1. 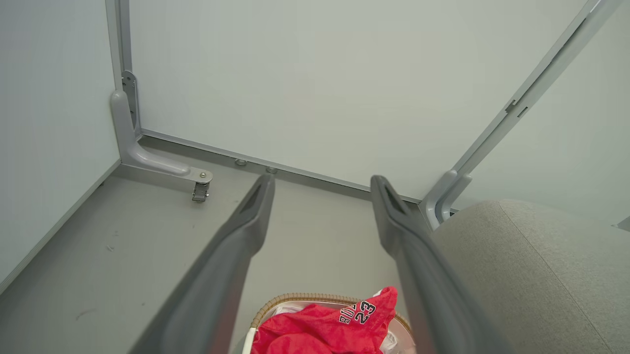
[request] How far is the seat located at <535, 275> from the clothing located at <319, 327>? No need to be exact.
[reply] The seat located at <535, 275> and the clothing located at <319, 327> sit about 40 cm from each other.
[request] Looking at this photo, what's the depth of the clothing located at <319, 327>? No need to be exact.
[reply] Along the camera's viewing axis, the clothing located at <319, 327> is 39 cm out.
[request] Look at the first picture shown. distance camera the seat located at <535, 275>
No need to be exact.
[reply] The distance from the camera to the seat located at <535, 275> is 41 cm.
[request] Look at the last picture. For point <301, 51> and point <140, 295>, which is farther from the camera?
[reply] Looking at point <301, 51> and point <140, 295>, the one further back is point <301, 51>.
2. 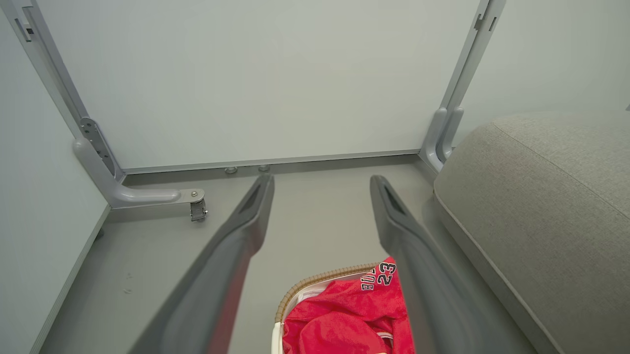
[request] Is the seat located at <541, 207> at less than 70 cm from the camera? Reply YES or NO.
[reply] YES
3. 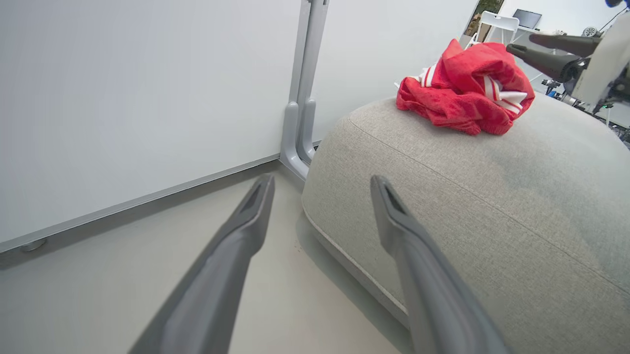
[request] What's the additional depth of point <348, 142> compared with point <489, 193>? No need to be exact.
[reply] The depth gap between point <489, 193> and the farther point <348, 142> is 10 cm.
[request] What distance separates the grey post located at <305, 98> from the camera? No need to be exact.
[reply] The grey post located at <305, 98> is at a depth of 68 cm.
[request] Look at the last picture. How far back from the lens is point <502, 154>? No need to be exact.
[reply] Point <502, 154> sits 34 cm from the camera.
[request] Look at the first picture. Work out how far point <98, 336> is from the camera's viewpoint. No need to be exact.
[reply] Seen from the camera, point <98, 336> lies at a depth of 40 cm.
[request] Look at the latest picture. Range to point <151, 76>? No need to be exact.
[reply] Point <151, 76> lies at roughly 41 cm from the camera.
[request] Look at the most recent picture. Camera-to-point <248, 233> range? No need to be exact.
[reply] The camera sees point <248, 233> at a depth of 8 cm.
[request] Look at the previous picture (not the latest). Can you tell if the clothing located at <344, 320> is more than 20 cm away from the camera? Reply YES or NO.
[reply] YES
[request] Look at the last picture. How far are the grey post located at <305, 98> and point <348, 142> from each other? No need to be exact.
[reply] Straight-line distance, the grey post located at <305, 98> to point <348, 142>: 35 cm.
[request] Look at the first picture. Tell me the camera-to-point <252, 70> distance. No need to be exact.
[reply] The distance from the camera to point <252, 70> is 60 cm.
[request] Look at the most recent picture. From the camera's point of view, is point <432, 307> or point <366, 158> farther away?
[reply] Ranking point <366, 158> and point <432, 307> by depth, the farther comes out as point <366, 158>.
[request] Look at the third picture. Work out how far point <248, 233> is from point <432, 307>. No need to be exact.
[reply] Going straight from point <248, 233> to point <432, 307> covers 6 cm.
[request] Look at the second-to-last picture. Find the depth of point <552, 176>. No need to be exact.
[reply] Point <552, 176> appears at a camera distance of 39 cm.
